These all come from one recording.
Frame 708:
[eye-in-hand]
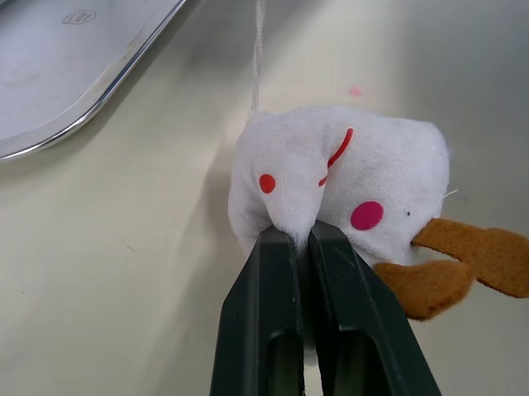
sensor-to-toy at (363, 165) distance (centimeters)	9.3
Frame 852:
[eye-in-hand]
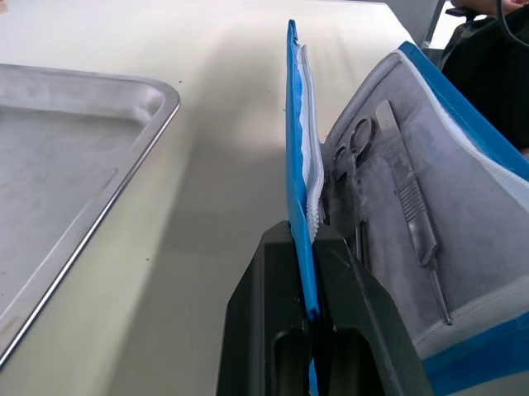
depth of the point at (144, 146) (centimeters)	19.3
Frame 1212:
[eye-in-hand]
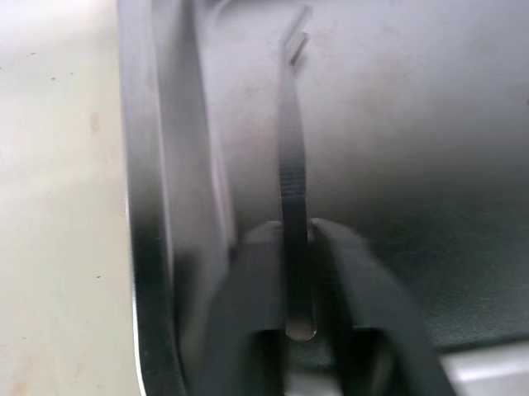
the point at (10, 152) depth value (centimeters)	14.1
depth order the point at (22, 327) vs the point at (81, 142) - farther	point at (81, 142)
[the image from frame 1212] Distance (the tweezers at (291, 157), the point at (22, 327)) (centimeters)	11.3
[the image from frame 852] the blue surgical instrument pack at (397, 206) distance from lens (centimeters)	11.8
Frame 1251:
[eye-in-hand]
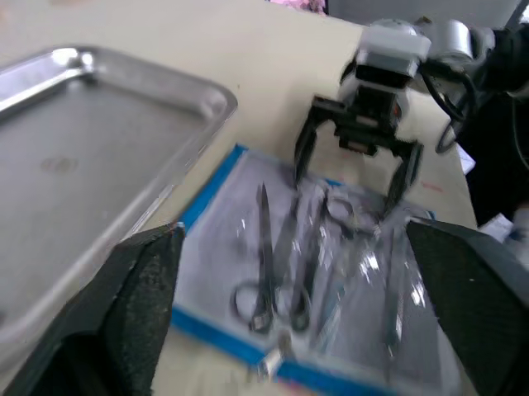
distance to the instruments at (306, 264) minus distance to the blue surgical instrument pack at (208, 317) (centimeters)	3.3
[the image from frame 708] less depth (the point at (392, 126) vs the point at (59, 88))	point at (392, 126)
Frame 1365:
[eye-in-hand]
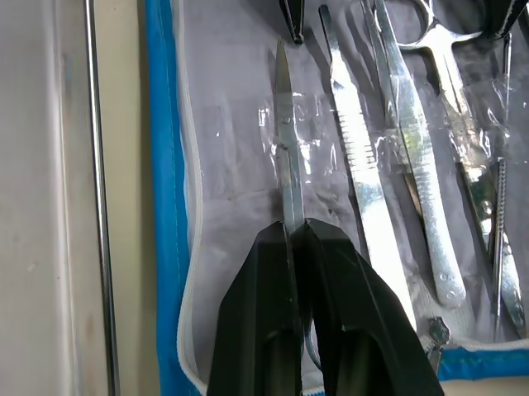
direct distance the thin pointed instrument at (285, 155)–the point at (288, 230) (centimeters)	2.6
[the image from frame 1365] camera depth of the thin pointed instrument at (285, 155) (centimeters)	11.5
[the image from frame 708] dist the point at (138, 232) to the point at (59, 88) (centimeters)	11.8
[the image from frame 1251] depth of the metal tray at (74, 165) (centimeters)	25.4
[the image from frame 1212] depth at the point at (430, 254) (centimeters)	10.1
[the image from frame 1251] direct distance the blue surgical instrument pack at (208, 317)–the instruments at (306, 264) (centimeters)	7.1
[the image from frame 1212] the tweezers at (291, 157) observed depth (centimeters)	11.6
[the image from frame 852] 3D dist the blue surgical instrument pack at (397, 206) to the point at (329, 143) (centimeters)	8.3
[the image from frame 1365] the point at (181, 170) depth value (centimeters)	11.8
